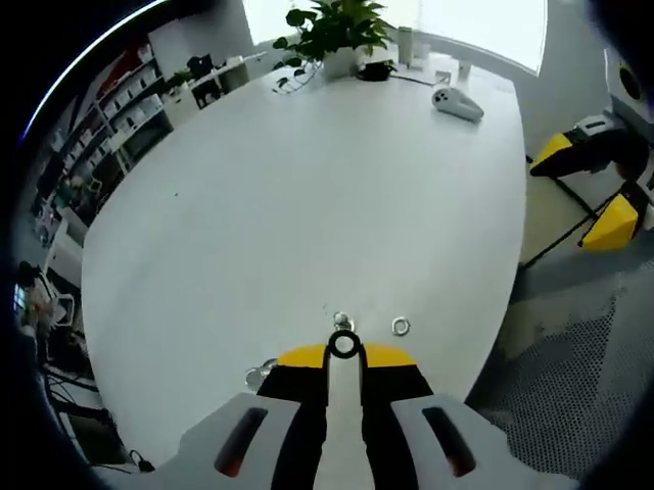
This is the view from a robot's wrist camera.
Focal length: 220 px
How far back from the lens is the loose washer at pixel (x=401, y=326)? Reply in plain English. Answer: In camera coordinates, the loose washer at pixel (x=401, y=326) has a depth of 20.8 cm.
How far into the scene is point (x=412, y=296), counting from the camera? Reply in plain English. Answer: Point (x=412, y=296) is at a depth of 22.2 cm.
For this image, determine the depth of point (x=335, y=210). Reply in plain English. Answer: The estimated depth of point (x=335, y=210) from the camera is 28.9 cm.
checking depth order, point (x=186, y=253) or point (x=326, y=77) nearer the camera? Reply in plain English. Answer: Depth-wise, of point (x=186, y=253) and point (x=326, y=77), the nearer is point (x=186, y=253).
